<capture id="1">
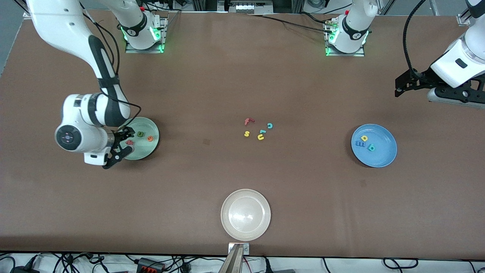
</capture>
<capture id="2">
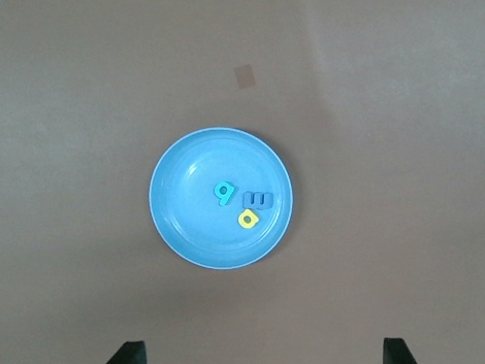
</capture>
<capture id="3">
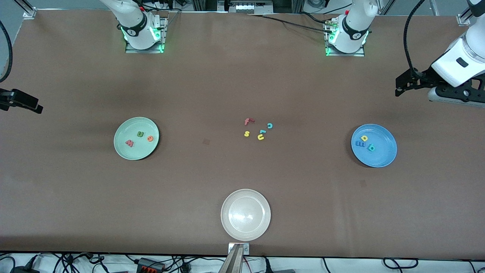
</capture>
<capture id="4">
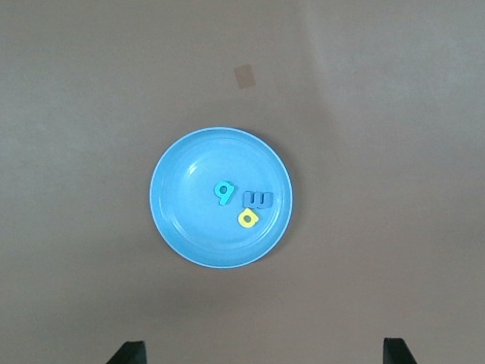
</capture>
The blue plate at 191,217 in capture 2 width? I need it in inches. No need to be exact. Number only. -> 8
